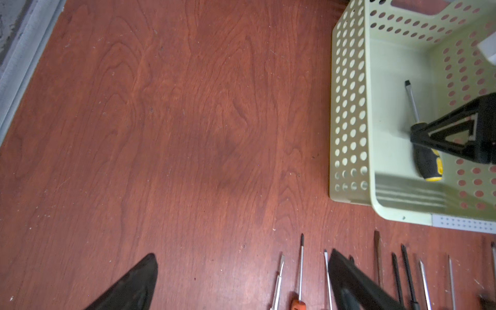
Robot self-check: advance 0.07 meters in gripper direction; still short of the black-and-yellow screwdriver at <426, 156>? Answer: yep
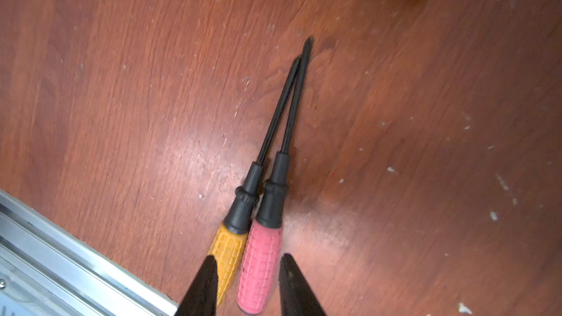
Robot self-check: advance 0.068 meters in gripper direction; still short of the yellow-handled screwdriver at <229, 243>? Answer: nope
